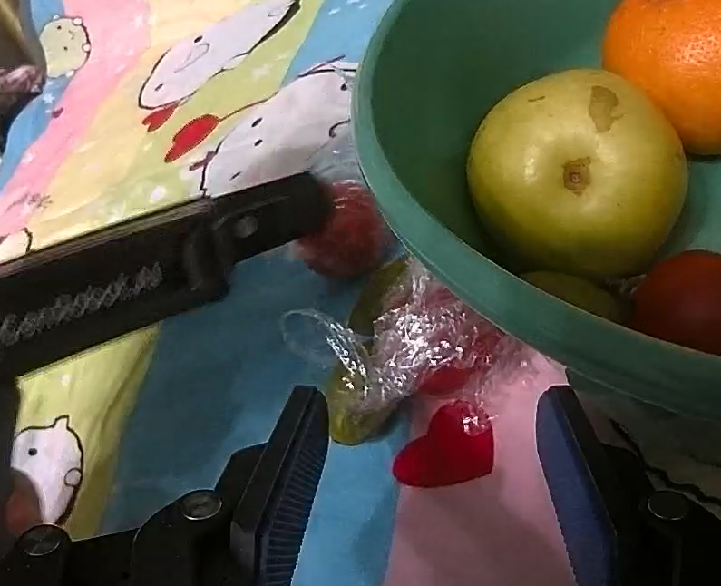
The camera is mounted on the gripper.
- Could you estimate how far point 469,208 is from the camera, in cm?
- The depth is 13.4 cm.
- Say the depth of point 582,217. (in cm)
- 11.4 cm from the camera.
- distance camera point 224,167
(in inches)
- 11.2 in.
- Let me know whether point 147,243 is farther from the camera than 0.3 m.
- no
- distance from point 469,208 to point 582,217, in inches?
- The distance is about 1.2 in.
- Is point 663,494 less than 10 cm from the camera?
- yes
